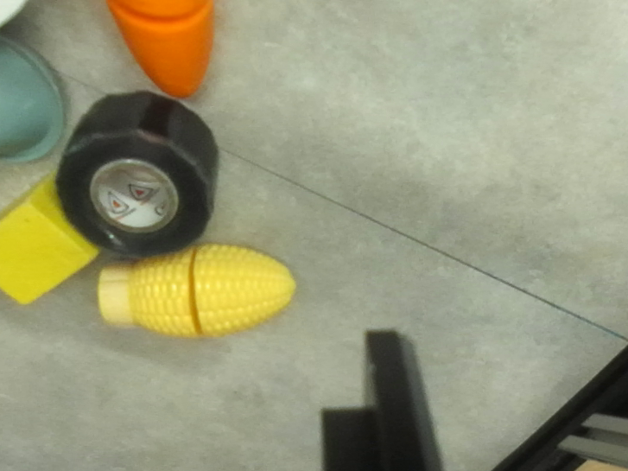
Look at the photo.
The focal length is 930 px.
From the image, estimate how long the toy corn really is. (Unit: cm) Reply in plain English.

Best guess, 7.9 cm.

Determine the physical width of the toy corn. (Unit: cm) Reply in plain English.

My estimate is 3.6 cm.

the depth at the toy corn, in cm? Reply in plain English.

Depth: 36.2 cm.

